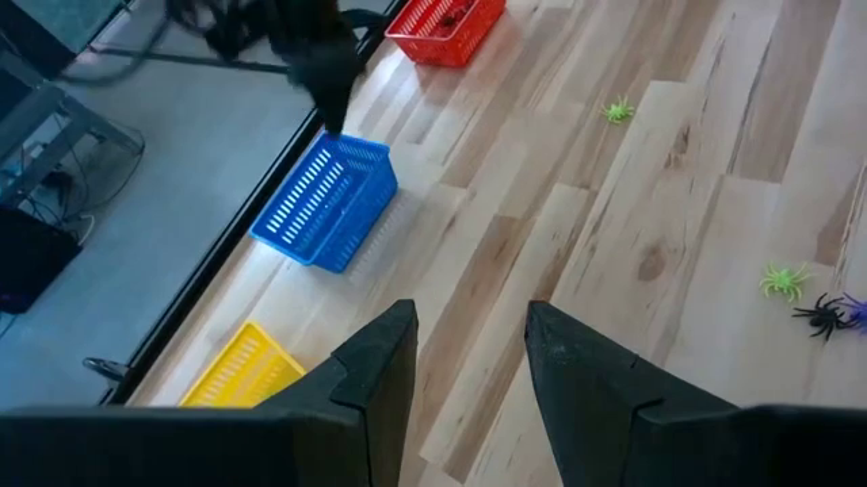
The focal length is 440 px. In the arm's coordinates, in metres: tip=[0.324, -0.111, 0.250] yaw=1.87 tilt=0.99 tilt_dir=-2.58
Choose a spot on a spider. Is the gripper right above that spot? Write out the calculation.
Spider: at (780, 282)
Spot straight below the gripper: (582, 462)
Offset right in the picture ≈ 0.159 m
Offset up in the picture ≈ 0.110 m
Picture right, in the arm's axes = (cos(yaw), sin(yaw)) = (cos(1.87), sin(1.87)) = (-0.295, 0.956)
Picture up, in the arm's axes = (-sin(yaw), cos(yaw)) = (-0.956, -0.295)
Move = offset right × picture right + offset up × picture up = 0.159 × (-0.295, 0.956) + 0.110 × (-0.956, -0.295) = (-0.152, 0.120) m
New position = tip + move = (0.324, -0.111) + (-0.152, 0.120) = (0.172, 0.009) m
Distance to move = √((-0.152)² + 0.120²) = 0.194 m
Lined up (within 0.02 m)? 0.194 ≥ 0.02, so no
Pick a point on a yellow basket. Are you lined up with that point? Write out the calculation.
Yellow basket: at (254, 369)
Spot straight below the gripper: (582, 462)
Offset right in the picture ≈ -0.299 m
Offset up in the picture ≈ 0.094 m
Picture right, in the arm's axes = (cos(yaw), sin(yaw)) = (cos(1.87), sin(1.87)) = (-0.295, 0.956)
Picture up, in the arm's axes = (-sin(yaw), cos(yaw)) = (-0.956, -0.295)
Move = offset right × picture right + offset up × picture up = -0.299 × (-0.295, 0.956) + 0.094 × (-0.956, -0.295) = (-0.002, -0.314) m
New position = tip + move = (0.324, -0.111) + (-0.002, -0.314) = (0.322, -0.425) m
Distance to move = √((-0.002)² + (-0.314)²) = 0.314 m
Lined up (within 0.02 m)? 0.314 ≥ 0.02, so no
